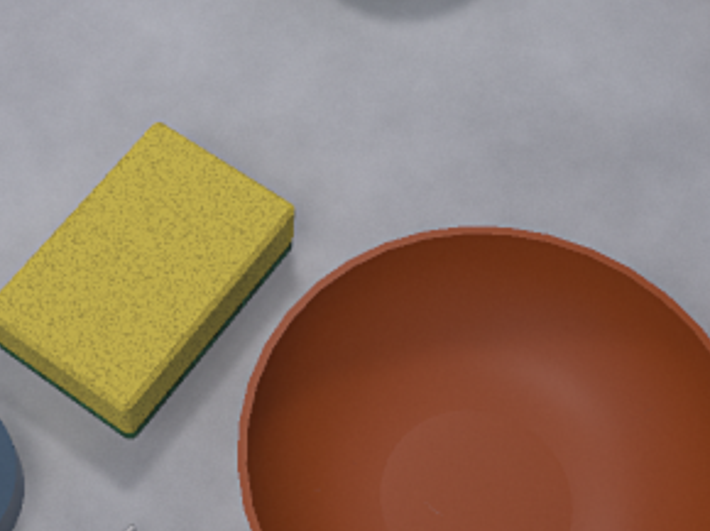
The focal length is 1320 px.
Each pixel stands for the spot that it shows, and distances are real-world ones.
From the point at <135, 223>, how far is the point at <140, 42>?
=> Roughly 110 mm
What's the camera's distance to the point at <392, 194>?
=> Roughly 531 mm
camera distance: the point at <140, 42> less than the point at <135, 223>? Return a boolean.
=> False
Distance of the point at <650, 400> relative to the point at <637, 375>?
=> Roughly 9 mm
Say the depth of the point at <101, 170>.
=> Roughly 527 mm
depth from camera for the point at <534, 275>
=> Roughly 479 mm
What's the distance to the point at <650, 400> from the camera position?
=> Roughly 474 mm
